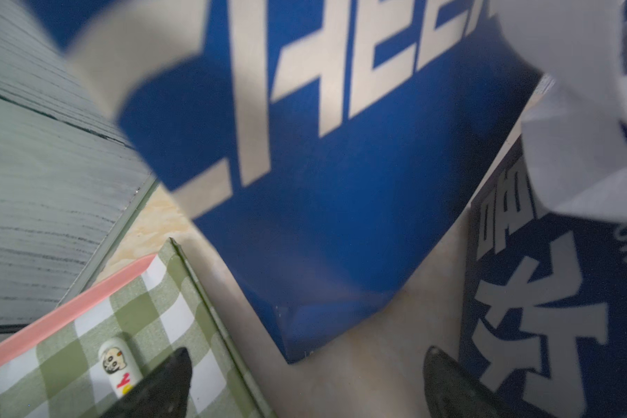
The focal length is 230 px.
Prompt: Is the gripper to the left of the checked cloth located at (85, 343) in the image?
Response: no

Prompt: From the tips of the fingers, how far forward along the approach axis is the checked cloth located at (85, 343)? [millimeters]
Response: 41 mm

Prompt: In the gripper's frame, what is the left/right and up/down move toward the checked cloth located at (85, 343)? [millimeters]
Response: left: 143 mm, then down: 48 mm

